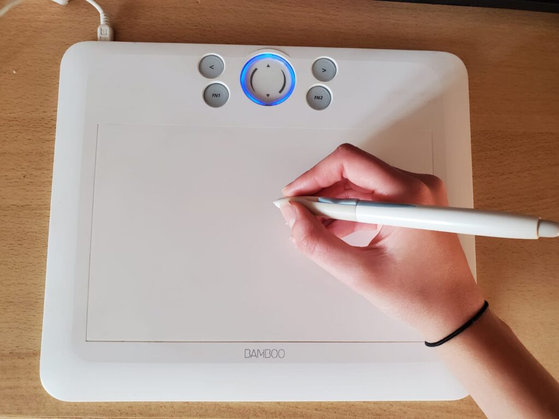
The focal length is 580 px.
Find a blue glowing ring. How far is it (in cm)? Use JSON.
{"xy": [258, 59], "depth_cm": 39.6}
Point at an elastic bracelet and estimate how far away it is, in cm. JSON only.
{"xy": [461, 327], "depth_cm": 33.3}
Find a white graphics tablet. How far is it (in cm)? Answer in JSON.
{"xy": [238, 259], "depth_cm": 36.8}
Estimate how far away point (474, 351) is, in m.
0.33
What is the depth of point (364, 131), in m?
0.38
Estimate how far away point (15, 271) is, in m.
0.38
